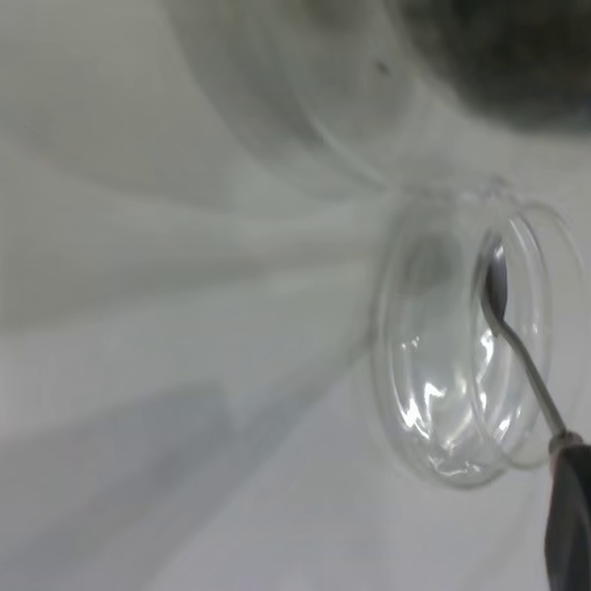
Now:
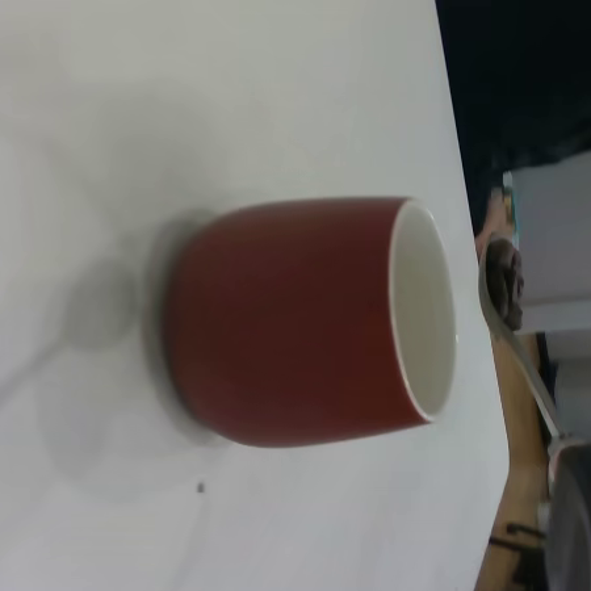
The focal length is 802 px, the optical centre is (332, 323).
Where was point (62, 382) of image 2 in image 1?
out of view
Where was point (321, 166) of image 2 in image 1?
out of view
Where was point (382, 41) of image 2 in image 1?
out of view
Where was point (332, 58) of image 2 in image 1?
out of view
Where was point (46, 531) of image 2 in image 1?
out of view
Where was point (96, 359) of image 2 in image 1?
out of view
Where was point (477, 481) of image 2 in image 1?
out of view
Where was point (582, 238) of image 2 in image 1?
out of view
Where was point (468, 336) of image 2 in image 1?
out of view
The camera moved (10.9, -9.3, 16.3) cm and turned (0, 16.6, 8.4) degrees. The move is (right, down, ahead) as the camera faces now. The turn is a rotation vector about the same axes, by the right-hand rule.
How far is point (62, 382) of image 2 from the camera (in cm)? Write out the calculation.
In image 1: out of view, so can't triangulate
Depth by eye ≈ 24.5 cm
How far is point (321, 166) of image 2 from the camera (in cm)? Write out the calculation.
In image 1: out of view, so can't triangulate
Depth by eye ≈ 44.8 cm
